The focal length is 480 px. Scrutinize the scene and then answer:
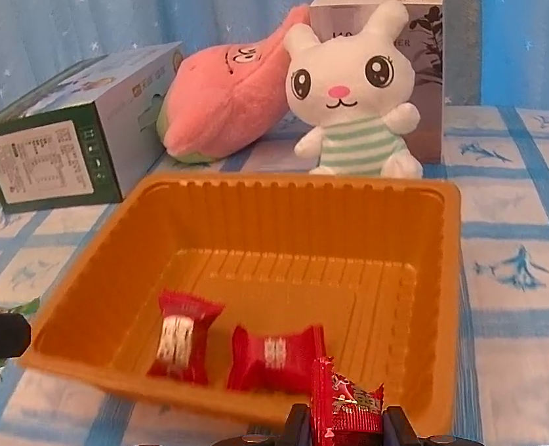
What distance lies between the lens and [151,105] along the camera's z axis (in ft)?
2.051

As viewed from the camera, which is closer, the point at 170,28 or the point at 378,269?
the point at 378,269

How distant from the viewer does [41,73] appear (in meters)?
1.066

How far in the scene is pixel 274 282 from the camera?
39.9 centimetres

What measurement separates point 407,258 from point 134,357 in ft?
0.751

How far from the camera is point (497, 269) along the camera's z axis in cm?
36.9

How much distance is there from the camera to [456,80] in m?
0.673

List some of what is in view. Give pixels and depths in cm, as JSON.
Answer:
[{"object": "tray", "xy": [449, 274], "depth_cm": 28.4}, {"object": "red candy", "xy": [345, 412], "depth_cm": 12.8}]

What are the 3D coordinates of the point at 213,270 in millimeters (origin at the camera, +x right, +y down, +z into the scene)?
(-53, 40, 423)

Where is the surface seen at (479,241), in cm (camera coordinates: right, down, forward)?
(17.8, 1.3, 40.2)

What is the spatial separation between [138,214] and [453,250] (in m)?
0.261

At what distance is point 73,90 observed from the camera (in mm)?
574

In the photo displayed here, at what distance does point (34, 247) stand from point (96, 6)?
56.1 centimetres

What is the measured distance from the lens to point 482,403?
275 millimetres

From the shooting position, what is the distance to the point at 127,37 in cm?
86.2

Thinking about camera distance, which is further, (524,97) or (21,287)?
(524,97)

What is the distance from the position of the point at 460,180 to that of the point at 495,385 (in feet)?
0.868

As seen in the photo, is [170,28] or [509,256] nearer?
[509,256]
